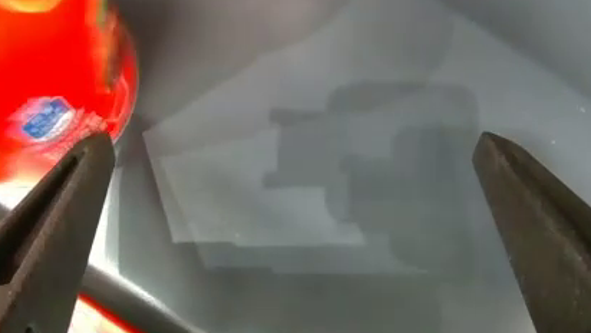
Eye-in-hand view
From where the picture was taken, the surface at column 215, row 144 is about 14.4 centimetres away.
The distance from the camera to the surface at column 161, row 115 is 14.3 centimetres.
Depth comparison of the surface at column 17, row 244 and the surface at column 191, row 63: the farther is the surface at column 191, row 63.
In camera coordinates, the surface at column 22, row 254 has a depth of 8.3 centimetres.
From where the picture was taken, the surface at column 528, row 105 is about 17.0 centimetres away.
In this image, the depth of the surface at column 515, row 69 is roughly 17.2 centimetres.
